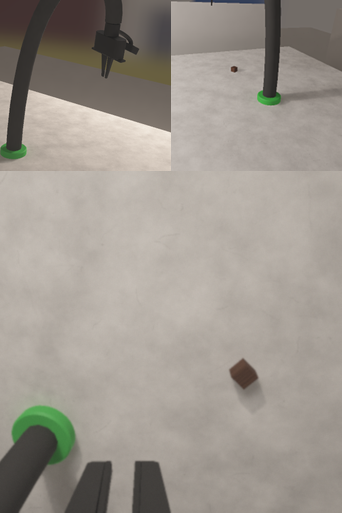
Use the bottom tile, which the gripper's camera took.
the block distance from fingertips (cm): 31
